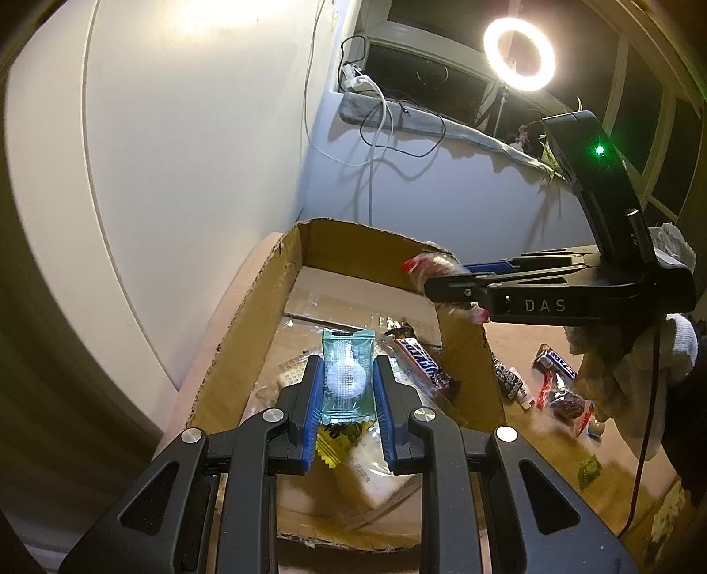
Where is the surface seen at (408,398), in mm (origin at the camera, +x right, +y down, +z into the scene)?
(21, 37, 89)

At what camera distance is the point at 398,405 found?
0.08m

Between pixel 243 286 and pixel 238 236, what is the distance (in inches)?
2.22

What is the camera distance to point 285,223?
53.0cm

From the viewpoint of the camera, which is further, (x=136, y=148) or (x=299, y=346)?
(x=299, y=346)

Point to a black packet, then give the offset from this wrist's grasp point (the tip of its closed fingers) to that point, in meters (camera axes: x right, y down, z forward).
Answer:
[511,380], offset (0.162, 0.051, 0.098)

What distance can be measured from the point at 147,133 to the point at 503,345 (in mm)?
362

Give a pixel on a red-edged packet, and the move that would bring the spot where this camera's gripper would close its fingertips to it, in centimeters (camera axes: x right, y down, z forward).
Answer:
(568,404), offset (23.3, 8.2, 7.1)

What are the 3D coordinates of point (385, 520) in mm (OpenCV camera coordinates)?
(23, 144, 128)

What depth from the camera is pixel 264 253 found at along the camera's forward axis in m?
0.34

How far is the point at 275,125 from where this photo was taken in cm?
29.0

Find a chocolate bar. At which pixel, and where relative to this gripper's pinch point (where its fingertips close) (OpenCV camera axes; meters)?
[555, 362], offset (0.240, 0.045, 0.113)

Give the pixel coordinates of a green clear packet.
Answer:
[347,373]

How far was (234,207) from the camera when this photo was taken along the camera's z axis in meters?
0.25

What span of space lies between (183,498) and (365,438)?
0.12 metres

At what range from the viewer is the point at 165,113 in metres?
0.10

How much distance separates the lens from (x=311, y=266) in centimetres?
30.1

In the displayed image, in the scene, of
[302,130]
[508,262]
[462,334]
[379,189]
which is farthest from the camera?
[379,189]

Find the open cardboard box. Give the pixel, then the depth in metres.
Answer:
(261, 318), 0.195 metres

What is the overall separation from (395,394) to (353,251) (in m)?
0.21

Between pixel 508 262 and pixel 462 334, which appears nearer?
pixel 508 262

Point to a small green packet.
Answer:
(590,470)

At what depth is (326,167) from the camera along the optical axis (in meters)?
0.65
